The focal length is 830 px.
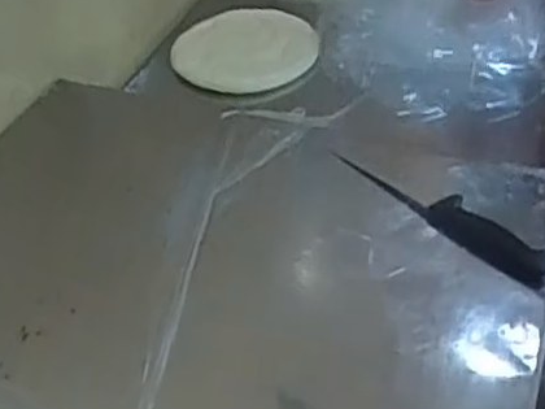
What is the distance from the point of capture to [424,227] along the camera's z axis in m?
0.778

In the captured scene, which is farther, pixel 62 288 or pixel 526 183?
pixel 526 183

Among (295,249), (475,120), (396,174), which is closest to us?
(295,249)

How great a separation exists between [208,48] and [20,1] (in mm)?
233

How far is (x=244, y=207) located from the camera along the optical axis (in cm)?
79.0

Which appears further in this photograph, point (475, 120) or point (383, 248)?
point (475, 120)

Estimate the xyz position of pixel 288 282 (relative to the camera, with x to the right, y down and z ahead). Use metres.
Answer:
(0.015, 0.070, 0.748)

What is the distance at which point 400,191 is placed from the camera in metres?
0.820

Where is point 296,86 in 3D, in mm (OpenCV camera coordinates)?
(31, -151, 1067)

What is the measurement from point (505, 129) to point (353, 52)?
22.2 cm

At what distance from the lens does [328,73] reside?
3.577 ft

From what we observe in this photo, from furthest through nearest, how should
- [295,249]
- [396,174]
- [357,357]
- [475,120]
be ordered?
[475,120] > [396,174] > [295,249] > [357,357]

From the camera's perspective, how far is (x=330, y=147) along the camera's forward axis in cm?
88.4

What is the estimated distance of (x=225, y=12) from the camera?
46.37 inches

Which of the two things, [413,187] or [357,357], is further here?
[413,187]

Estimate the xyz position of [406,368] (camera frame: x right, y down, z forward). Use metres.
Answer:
(0.110, 0.133, 0.679)

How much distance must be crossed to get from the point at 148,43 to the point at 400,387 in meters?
0.609

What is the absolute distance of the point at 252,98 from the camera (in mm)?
1064

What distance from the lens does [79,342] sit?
710mm

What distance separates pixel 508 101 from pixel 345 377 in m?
0.536

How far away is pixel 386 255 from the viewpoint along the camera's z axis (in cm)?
75.5

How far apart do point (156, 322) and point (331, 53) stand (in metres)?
0.528

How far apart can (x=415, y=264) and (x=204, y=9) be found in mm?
625
